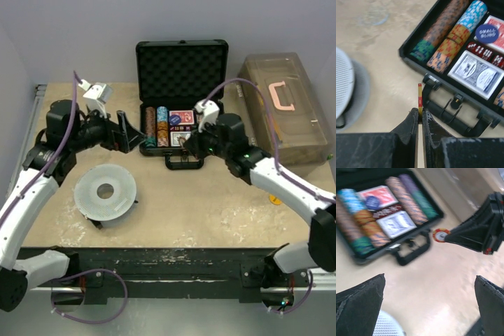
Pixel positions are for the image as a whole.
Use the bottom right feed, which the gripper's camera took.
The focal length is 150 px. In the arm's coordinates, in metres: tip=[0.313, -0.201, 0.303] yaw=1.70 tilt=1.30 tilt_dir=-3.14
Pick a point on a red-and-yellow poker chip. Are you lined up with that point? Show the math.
Red-and-yellow poker chip: at (441, 235)
Where the gripper would land if lowered straight down: (388, 304)
Gap right in the picture ~ 0.066 m
Gap up in the picture ~ 0.125 m
Picture right, in the arm's axes = (cos(yaw), sin(yaw)) = (cos(1.70), sin(1.70)) = (-0.129, 0.992)
Picture up, in the arm's axes = (-sin(yaw), cos(yaw)) = (-0.992, -0.129)
Move = gap right * picture right + gap up * picture up = 0.066 * (-0.129, 0.992) + 0.125 * (-0.992, -0.129) = (-0.133, 0.049) m
Goal = tip + move = (0.313, -0.201) + (-0.133, 0.049) = (0.180, -0.152) m
Length of the move = sqrt((-0.133)**2 + 0.049**2) = 0.142 m
Lined up (within 0.02 m)? 0.142 >= 0.02, so no
